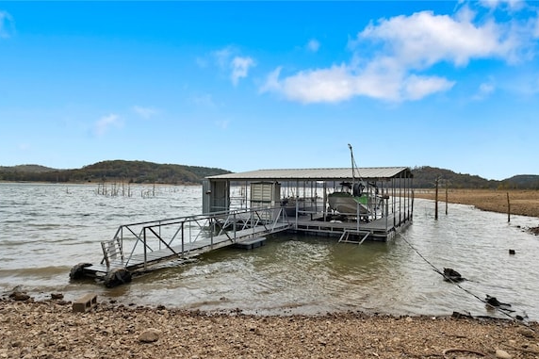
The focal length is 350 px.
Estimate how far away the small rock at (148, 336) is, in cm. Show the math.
Endpoints: (138, 336), (159, 336)
Physical size ≈ 34.2 cm
Size in pixels = 159 - 138 = 21 px
Depth = focal length * physical size / size in pixels = 350 * 34.2 / 21 = 570.0 cm
